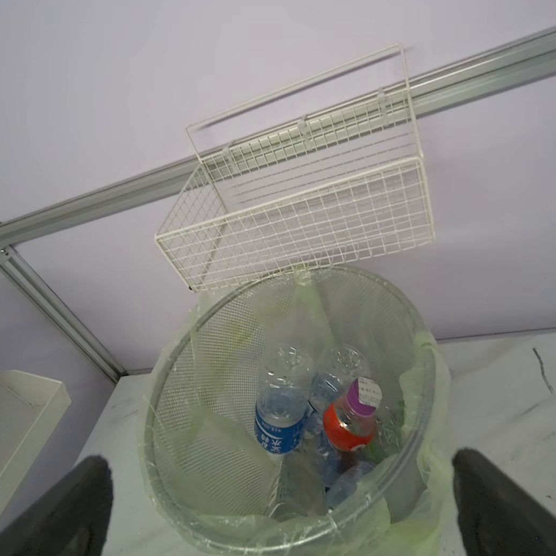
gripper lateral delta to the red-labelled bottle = Right 7.8 centimeters
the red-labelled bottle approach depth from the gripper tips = 20.3 centimeters
